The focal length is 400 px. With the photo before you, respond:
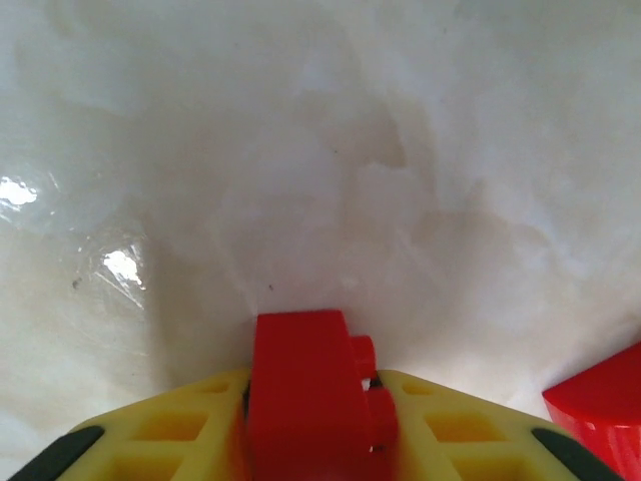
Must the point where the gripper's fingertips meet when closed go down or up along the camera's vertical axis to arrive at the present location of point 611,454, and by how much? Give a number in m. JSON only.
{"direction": "down", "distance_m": 0.020}

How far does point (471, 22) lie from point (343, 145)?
0.104 ft

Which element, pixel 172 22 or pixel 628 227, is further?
pixel 628 227

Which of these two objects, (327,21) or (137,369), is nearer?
(327,21)

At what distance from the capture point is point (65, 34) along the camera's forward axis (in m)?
0.063

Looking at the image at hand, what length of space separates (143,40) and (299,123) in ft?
0.096

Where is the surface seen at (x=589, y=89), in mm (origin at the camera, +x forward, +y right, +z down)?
(79, 56, -31)

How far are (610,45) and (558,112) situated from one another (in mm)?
15

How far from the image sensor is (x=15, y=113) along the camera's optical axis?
0.216ft

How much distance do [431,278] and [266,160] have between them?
0.046 meters

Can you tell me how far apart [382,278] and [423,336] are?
2.1 centimetres

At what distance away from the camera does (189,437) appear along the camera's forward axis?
70 millimetres

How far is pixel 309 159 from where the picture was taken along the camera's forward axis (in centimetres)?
7.6

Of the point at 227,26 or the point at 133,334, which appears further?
the point at 133,334

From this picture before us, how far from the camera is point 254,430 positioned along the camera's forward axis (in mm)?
63

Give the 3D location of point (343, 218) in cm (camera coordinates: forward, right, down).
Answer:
(8.2, 0.6, -0.5)

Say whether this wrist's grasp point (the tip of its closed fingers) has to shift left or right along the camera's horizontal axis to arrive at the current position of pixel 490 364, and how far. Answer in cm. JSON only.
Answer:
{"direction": "right", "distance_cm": 4.6}

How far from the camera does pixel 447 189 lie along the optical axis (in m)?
0.083

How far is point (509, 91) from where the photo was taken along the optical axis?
0.077m

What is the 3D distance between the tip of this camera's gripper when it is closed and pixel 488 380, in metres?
0.049

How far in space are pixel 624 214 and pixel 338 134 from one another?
72 millimetres

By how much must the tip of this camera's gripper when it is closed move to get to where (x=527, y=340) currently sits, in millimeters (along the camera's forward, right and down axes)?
(10, 56, -9)

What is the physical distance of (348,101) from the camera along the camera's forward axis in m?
0.073

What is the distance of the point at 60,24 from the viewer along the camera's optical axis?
6.2 centimetres

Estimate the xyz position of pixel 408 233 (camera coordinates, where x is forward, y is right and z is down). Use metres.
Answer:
(0.086, 0.020, -0.002)
